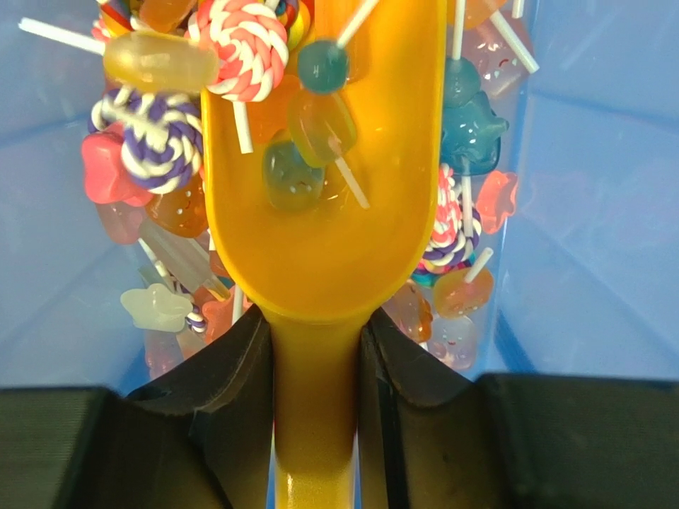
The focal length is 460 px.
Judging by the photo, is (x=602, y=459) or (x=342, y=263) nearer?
(x=602, y=459)

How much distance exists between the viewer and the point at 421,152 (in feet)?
0.38

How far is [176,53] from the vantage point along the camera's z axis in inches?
3.81

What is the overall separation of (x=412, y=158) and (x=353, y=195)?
20 millimetres

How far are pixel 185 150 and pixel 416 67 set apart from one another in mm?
61

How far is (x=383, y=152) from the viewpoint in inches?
4.87

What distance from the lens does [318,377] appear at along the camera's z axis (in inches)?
4.22

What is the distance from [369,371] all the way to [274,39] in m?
0.08

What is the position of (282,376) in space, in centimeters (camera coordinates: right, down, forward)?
(-1.4, 2.9, 10.8)

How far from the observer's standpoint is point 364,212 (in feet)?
0.41

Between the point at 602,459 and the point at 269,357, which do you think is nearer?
the point at 602,459

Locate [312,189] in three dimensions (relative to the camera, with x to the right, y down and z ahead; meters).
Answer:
(-0.008, -0.018, 0.125)

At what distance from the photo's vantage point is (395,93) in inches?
4.68

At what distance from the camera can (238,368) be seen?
0.284 feet

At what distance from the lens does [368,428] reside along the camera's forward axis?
0.313 feet

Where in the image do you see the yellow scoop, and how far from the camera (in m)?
[335, 244], 0.124 m

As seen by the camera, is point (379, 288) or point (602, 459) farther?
point (379, 288)

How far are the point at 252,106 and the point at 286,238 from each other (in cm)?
3.5
